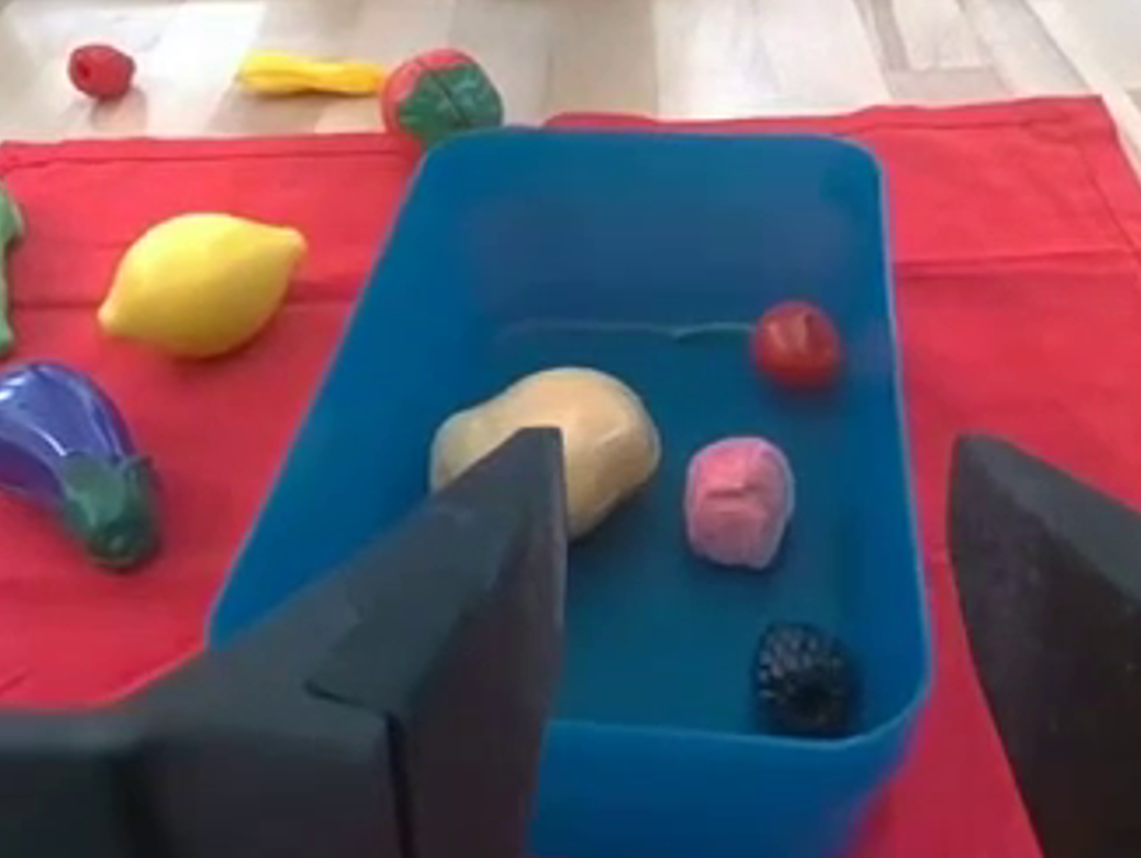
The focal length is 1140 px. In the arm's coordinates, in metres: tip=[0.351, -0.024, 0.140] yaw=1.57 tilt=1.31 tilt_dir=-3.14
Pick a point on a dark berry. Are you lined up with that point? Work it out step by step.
Dark berry: at (806, 674)
Going straight down, the gripper lands: below the image
Gap right in the image ~ 0.018 m
Gap up in the image ~ 0.075 m
Image right, in the arm's axes = (cos(yaw), sin(yaw)) = (cos(1.57), sin(1.57)) = (0.001, 1.000)
Image up, in the arm's axes = (-sin(yaw), cos(yaw)) = (-1.000, 0.001)
Move = gap right * image right + gap up * image up = 0.018 * (0.001, 1.000) + 0.075 * (-1.000, 0.001) = (-0.075, 0.018) m
New position = tip + move = (0.351, -0.024) + (-0.075, 0.018) = (0.276, -0.006) m
Distance to move = sqrt((-0.075)**2 + 0.018**2) = 0.077 m
Lined up (within 0.02 m)? 0.077 >= 0.02, so no
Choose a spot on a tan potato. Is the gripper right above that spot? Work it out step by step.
Tan potato: at (596, 421)
Going straight down, the gripper lands: below the image
Gap right in the image ~ -0.027 m
Gap up in the image ~ 0.134 m
Image right, in the arm's axes = (cos(yaw), sin(yaw)) = (cos(1.57), sin(1.57)) = (0.001, 1.000)
Image up, in the arm's axes = (-sin(yaw), cos(yaw)) = (-1.000, 0.001)
Move = gap right * image right + gap up * image up = -0.027 * (0.001, 1.000) + 0.134 * (-1.000, 0.001) = (-0.134, -0.027) m
New position = tip + move = (0.351, -0.024) + (-0.134, -0.027) = (0.217, -0.051) m
Distance to move = sqrt((-0.134)**2 + (-0.027)**2) = 0.137 m
Lined up (within 0.02 m)? 0.137 >= 0.02, so no
